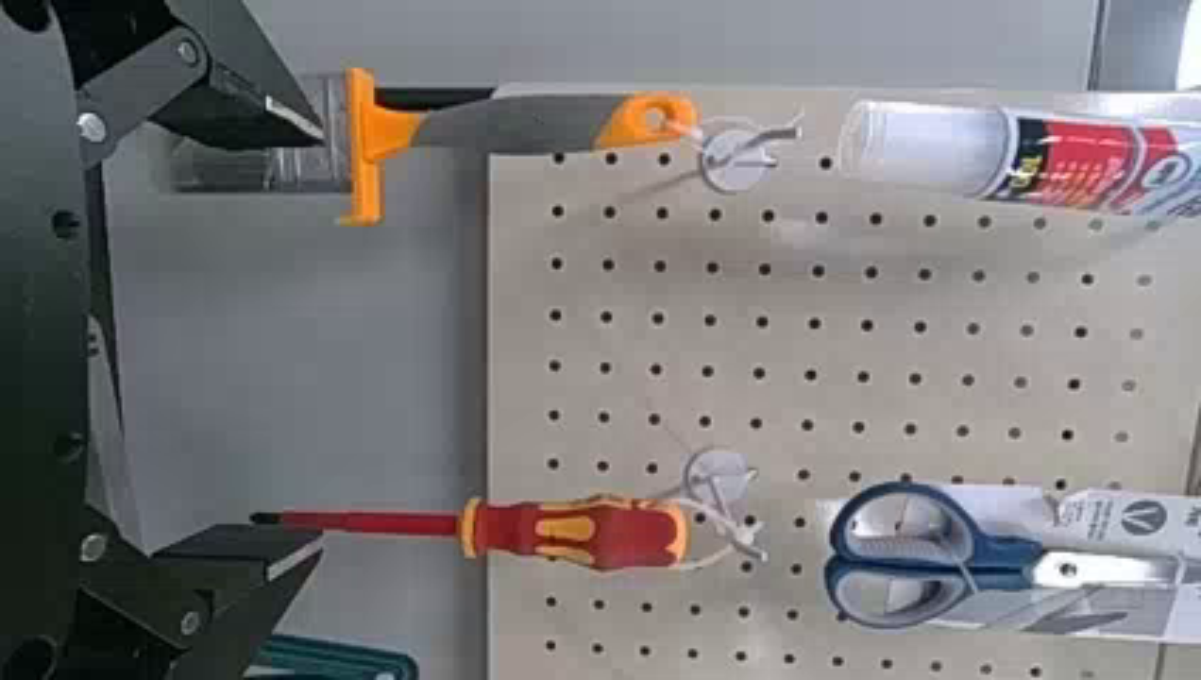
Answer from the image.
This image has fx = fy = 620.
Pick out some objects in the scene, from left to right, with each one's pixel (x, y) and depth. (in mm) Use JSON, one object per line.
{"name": "orange gray scraper", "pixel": [533, 123], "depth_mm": 253}
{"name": "red screwdriver", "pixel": [601, 534], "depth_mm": 260}
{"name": "white plastic hook", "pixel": [715, 480], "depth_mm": 354}
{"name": "white plastic hook", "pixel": [737, 157], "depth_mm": 329}
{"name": "beige pegboard", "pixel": [811, 324], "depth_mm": 342}
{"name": "blue scissors", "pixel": [907, 553], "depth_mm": 284}

